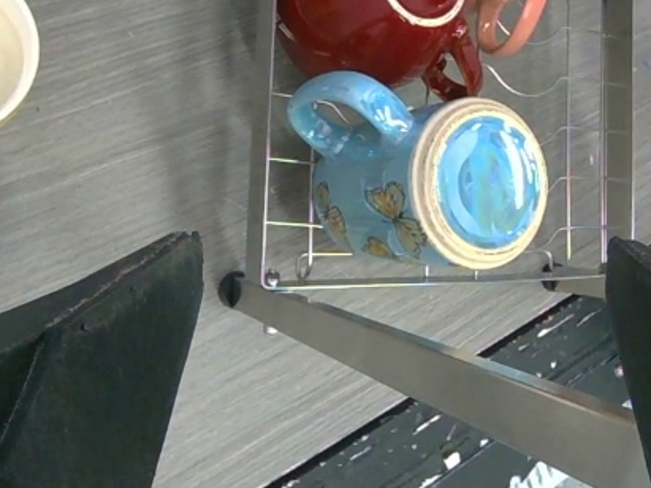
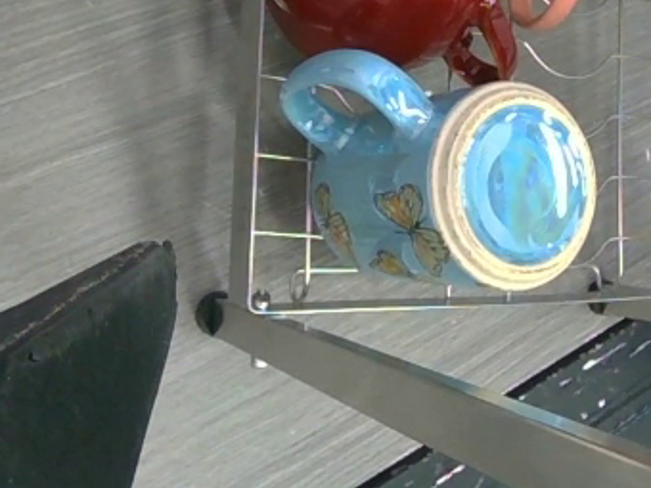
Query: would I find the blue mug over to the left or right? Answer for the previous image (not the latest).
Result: right
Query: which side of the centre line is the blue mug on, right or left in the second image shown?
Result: right
